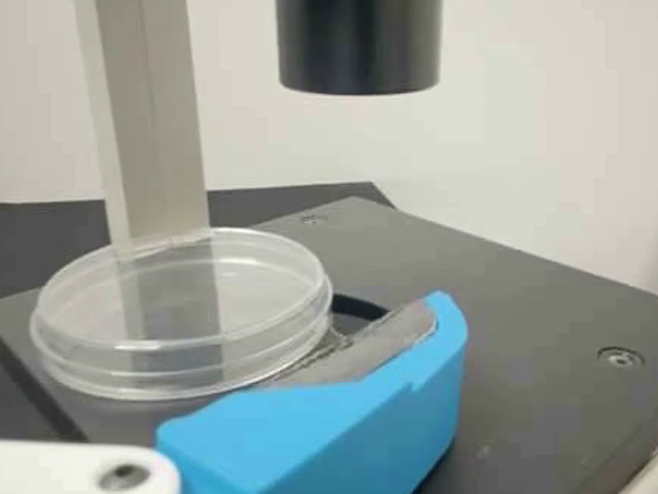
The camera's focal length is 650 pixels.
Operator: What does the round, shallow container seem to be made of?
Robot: It seems to be made of clear plastic.
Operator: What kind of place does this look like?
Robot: A lab, at some bench equipment
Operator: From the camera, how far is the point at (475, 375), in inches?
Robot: The distance between the camera and the point at (475, 375) comes out to 7.1 in.
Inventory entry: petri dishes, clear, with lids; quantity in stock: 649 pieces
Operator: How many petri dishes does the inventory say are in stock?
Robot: 649 pieces
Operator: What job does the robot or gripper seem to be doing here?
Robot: Handling a petri dish
